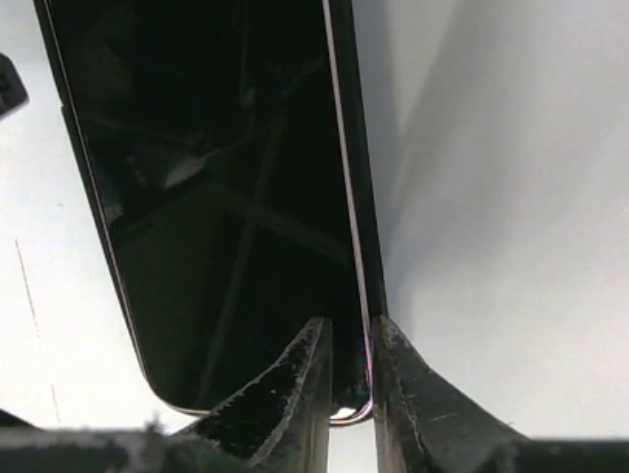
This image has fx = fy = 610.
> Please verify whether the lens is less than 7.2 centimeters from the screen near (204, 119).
nope
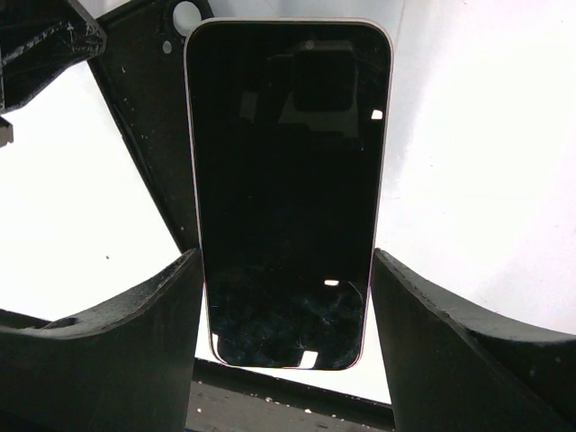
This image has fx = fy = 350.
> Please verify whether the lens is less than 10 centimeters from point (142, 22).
nope
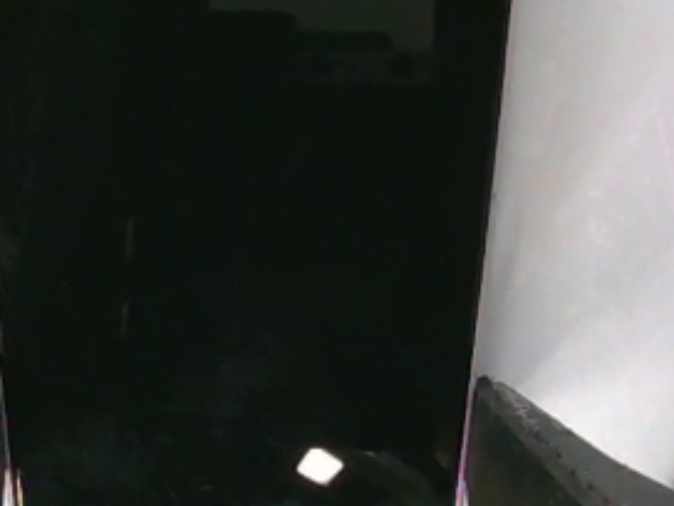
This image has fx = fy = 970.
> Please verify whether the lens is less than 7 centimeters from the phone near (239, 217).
nope
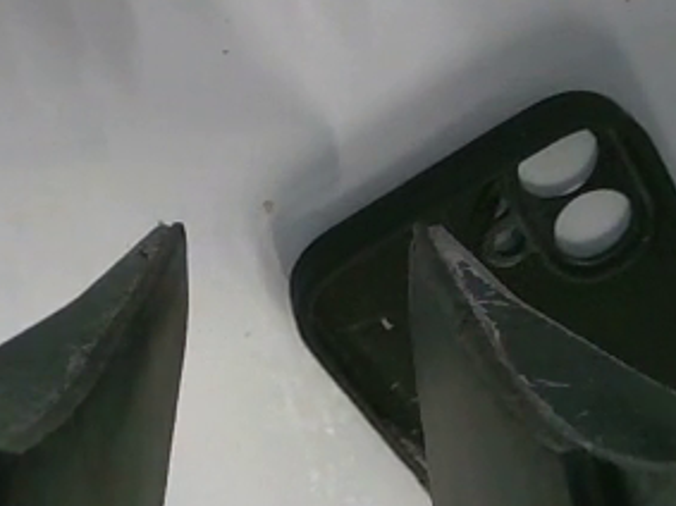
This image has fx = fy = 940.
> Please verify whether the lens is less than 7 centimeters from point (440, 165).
nope
